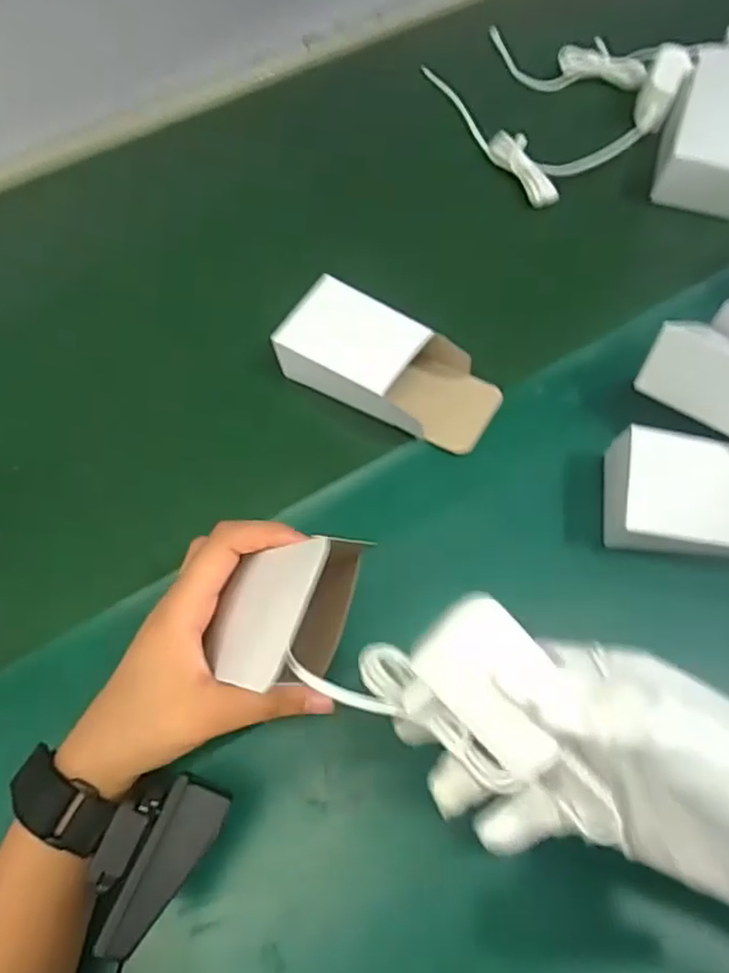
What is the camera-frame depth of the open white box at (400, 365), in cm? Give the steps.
Edges: (285, 317), (489, 424)
Physical span across the line of sight ≈ 15.4 cm
Span in pixels = √((489 − 285)² + (424 − 317)²) = 230 px
Focal length ≈ 640 px
Depth = focal length × physical span ÷ span in pixels = 640 × 15.4 ÷ 230 = 42.9 cm
